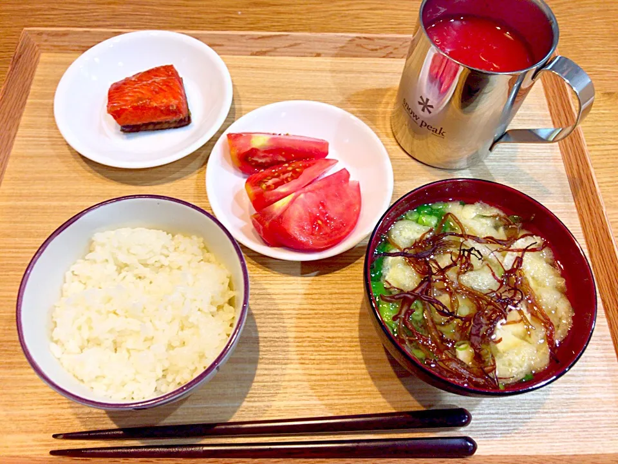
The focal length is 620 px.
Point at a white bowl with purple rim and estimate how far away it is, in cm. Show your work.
Pixel: (76, 247)
Opposite edges: (20, 342), (219, 224)
Span in the image = sqrt((219 - 20)**2 + (342 - 224)**2) = 231 px
True span ~ 11.2 cm
Depth = focal length * true span / span in the image = 620 * 11.2 / 231 = 30.1 cm
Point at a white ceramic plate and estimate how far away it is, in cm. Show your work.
Pixel: (341, 148)
Opposite edges: (206, 188), (387, 154)
Span in the image = sqrt((387 - 206)**2 + (188 - 154)**2) = 184 px
True span ~ 11.2 cm
Depth = focal length * true span / span in the image = 620 * 11.2 / 184 = 37.7 cm
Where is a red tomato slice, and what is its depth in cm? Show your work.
Pixel: (312, 215)
Opposite edges: (261, 234), (360, 196)
Span in the image = sqrt((360 - 261)**2 + (234 - 196)**2) = 106 px
True span ~ 5.9 cm
Depth = focal length * true span / span in the image = 620 * 5.9 / 106 = 34.5 cm
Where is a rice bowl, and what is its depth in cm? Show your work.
Pixel: (76, 249)
Opposite edges: (18, 336), (244, 269)
Span in the image = sqrt((244 - 18)**2 + (336 - 269)**2) = 236 px
True span ~ 11.3 cm
Depth = focal length * true span / span in the image = 620 * 11.3 / 236 = 29.7 cm
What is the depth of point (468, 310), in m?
0.297
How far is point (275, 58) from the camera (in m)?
0.431
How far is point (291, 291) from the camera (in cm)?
34.4
